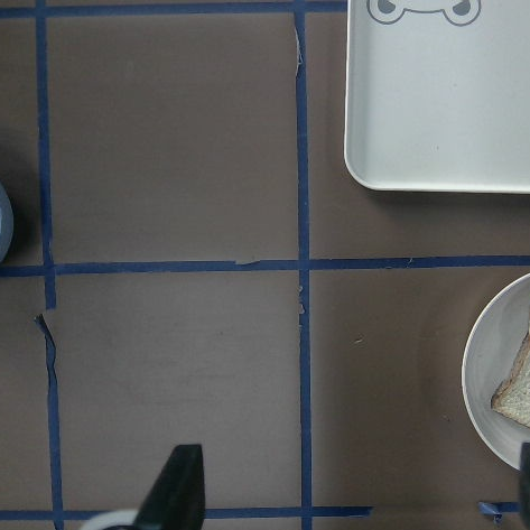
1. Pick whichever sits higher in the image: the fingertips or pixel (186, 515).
the fingertips
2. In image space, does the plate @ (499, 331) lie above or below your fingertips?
above
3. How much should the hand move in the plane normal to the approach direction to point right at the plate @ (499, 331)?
right 0.159 m / down 0.034 m
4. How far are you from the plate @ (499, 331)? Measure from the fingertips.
0.365 m
